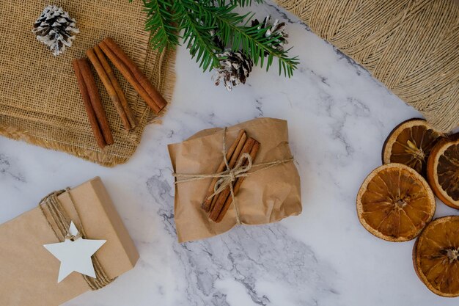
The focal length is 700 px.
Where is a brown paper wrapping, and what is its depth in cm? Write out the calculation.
Location: (254, 190)
Endpoints: (176, 199), (293, 162)
Span in pixels = √((293 − 176)² + (199 − 162)²) = 123 px
Physical span ≈ 10.3 cm
Depth = focal length × physical span ÷ span in pixels = 700 × 10.3 ÷ 123 = 58.6 cm
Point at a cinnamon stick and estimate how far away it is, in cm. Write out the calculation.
Location: (89, 106)
Endpoints: (74, 59), (102, 148)
Span in pixels = √((102 − 74)² + (148 − 59)²) = 93 px
Physical span ≈ 7.8 cm
Depth = focal length × physical span ÷ span in pixels = 700 × 7.8 ÷ 93 = 58.7 cm
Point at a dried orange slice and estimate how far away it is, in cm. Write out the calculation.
Location: (395, 202)
Endpoints: (367, 176), (421, 228)
Span in pixels = √((421 − 367)² + (228 − 176)²) = 75 px
Physical span ≈ 6.5 cm
Depth = focal length × physical span ÷ span in pixels = 700 × 6.5 ÷ 75 = 60.7 cm
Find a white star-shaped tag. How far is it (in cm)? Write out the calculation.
Location: (75, 254)
Endpoints: (60, 261), (105, 240)
Span in pixels = √((105 − 60)² + (261 − 240)²) = 50 px
Physical span ≈ 4.1 cm
Depth = focal length × physical span ÷ span in pixels = 700 × 4.1 ÷ 50 = 57.4 cm
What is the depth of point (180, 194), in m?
0.59
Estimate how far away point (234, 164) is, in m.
0.58
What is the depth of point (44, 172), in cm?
61.9
